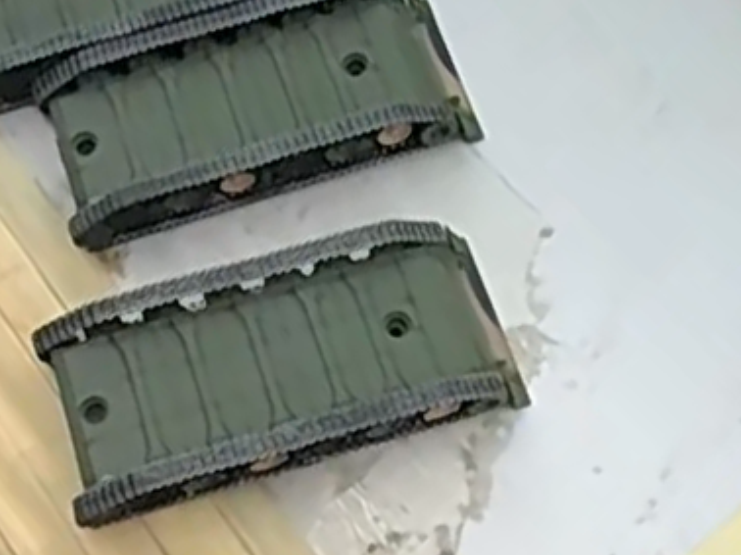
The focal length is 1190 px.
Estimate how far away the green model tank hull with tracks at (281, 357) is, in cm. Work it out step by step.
Endpoints: (65, 419), (491, 299)
True size: about 9.5 cm
Size in pixels = sqrt((491 - 65)^2 + (419 - 299)^2) = 443 px
Distance from the camera = focal length * true size / size in pixels = 1190 * 9.5 / 443 = 25.5 cm
